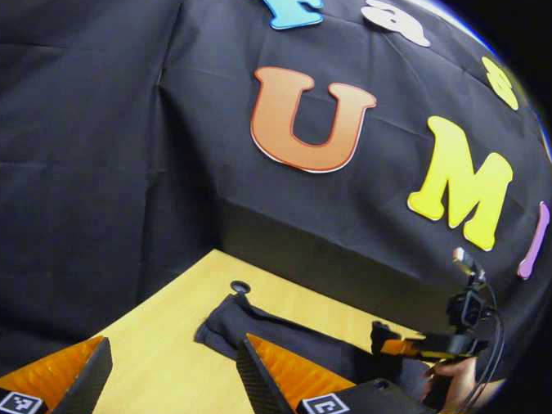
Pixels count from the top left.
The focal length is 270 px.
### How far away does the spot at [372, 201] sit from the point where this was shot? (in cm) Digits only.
64.4

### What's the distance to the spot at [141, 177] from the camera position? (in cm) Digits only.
67.0

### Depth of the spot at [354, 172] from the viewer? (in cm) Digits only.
64.4

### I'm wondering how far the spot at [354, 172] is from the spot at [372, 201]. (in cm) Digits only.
9.2

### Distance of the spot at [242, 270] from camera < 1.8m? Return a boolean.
true

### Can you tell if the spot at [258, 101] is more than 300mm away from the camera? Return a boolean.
true

